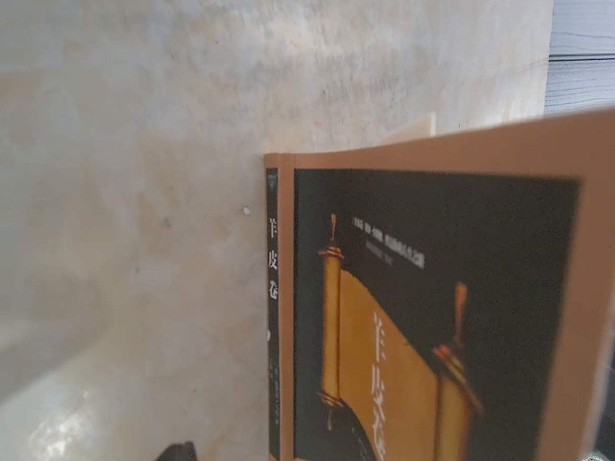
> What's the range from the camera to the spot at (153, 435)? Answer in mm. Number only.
128
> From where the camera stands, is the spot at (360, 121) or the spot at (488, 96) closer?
spot at (360, 121)
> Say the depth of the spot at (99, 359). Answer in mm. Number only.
110
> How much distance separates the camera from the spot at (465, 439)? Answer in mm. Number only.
65
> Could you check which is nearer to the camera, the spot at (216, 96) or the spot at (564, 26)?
spot at (216, 96)
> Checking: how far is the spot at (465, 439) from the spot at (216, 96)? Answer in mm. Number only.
126
